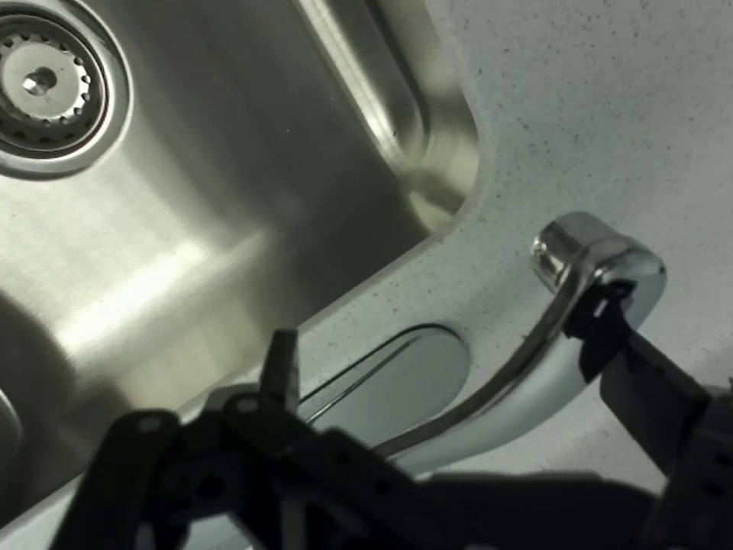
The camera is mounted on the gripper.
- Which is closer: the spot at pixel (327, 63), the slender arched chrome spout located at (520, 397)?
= slender arched chrome spout located at (520, 397)
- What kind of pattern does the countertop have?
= The pale countertop is dotted with small dark speckles.
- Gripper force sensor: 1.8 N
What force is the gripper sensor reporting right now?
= The gripper force sensor reads 1.8 N.
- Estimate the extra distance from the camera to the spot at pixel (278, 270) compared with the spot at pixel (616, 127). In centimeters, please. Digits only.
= 11.4
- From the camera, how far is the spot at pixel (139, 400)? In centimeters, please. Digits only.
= 39.4
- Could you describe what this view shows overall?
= The view looks down on a stainless steel basin set into a pale counter, with a shiny chrome faucet beside it. Dark gripper parts reach in from the bottom and right edges, close to the faucet.
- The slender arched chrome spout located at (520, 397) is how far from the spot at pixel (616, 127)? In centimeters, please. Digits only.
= 18.4
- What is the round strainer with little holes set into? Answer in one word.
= Sink
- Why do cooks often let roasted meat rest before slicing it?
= Resting helps the meat hold on to its juices, so less runs out when it is cut.
